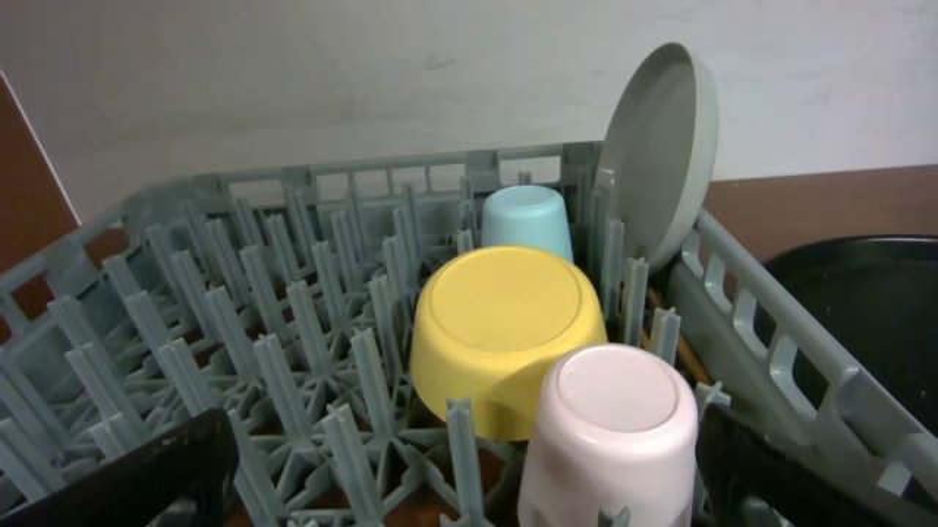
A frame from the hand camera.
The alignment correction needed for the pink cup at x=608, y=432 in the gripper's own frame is 5.0 centimetres to the right and 5.5 centimetres down.
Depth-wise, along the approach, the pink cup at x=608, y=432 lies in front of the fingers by 5.4 centimetres.
